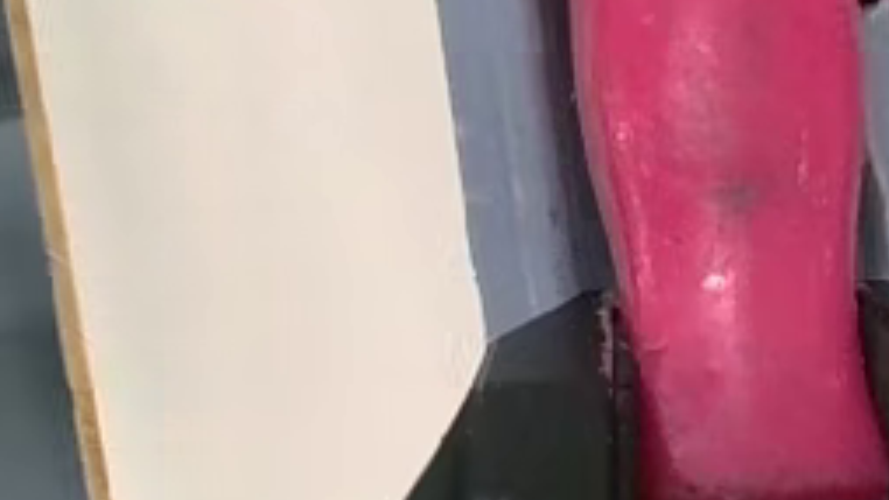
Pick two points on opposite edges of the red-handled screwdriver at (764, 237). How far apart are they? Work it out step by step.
Actual size ≈ 1.7 cm
Edges: (614, 249), (855, 230)
Size in pixels = √((855 - 614)² + (249 - 230)²) = 242 px
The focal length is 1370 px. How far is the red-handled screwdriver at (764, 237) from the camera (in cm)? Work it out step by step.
Depth = focal length × actual size / size in pixels = 1370 × 1.7 / 242 = 9.6 cm
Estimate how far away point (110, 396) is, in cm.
14.3
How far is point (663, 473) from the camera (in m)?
0.090
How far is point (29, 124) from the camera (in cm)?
14.3
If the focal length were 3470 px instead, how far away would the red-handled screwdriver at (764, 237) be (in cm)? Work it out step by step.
Depth = focal length × actual size / size in pixels = 3470 × 1.7 / 242 = 24.4 cm
